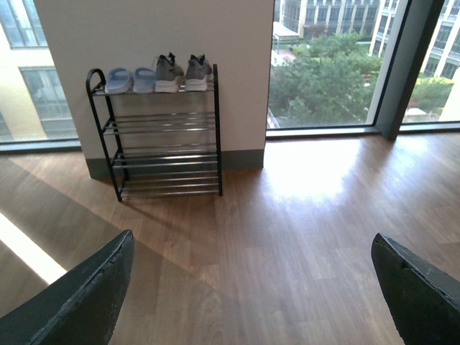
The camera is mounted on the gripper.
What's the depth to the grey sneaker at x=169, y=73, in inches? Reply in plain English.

In this image, the depth of the grey sneaker at x=169, y=73 is roughly 44.3 inches.

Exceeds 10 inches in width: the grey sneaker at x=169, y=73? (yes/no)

no

